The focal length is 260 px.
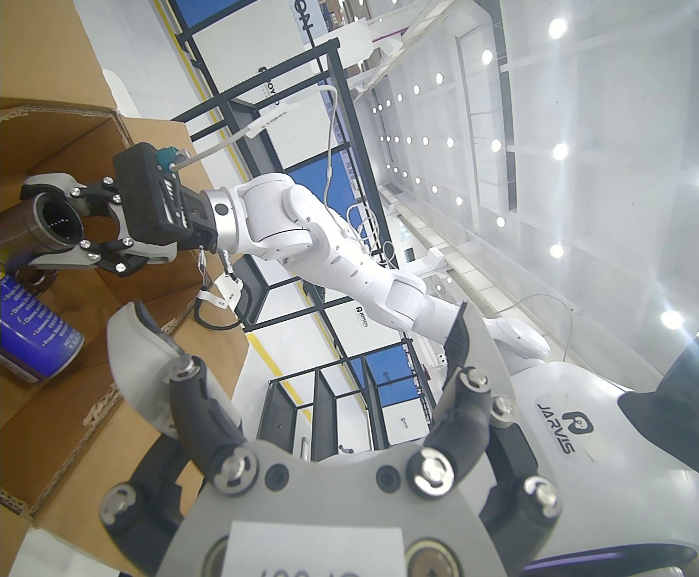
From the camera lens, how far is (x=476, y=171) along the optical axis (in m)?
5.077

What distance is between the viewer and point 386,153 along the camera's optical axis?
6577 mm

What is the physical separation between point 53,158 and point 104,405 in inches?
12.52

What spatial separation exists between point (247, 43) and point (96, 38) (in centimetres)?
139.1

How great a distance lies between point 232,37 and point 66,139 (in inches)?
115.69

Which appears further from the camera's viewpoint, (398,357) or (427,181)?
(427,181)

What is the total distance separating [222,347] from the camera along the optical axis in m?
0.348

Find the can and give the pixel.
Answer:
(33,328)

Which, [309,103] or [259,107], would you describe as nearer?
[259,107]

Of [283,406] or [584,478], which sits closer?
[584,478]

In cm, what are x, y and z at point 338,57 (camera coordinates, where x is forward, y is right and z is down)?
(67.0, 1.1, -62.9)

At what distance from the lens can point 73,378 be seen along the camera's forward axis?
24.9 cm

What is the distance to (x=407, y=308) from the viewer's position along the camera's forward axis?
1.465 feet

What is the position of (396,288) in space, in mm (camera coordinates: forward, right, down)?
(448, 106, -8)

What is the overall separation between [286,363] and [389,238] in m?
1.768

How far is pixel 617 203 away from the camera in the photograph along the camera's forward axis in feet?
9.565

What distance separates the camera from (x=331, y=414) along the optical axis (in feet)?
5.953

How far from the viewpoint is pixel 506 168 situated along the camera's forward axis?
4524 mm
